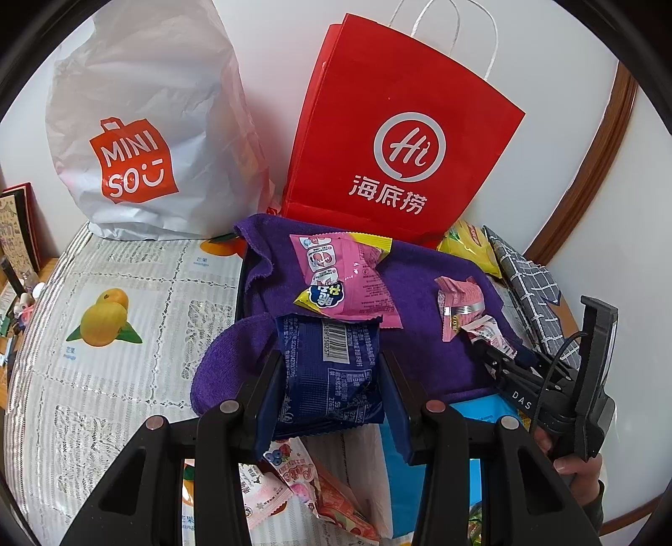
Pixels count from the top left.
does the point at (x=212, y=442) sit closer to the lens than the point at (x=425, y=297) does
yes
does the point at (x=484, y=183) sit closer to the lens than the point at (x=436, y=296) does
no
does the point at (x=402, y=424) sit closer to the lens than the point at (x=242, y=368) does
yes
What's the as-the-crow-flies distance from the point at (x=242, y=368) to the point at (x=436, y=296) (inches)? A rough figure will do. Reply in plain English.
Straight-line distance, the point at (x=242, y=368) to the point at (x=436, y=296): 10 inches.
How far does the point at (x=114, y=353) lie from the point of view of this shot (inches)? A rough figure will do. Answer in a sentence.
The range from the camera to the point at (x=114, y=353) is 6 inches.
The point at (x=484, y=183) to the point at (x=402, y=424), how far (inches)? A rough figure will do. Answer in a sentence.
The distance of the point at (x=484, y=183) from the point at (x=402, y=424) is about 20 inches.
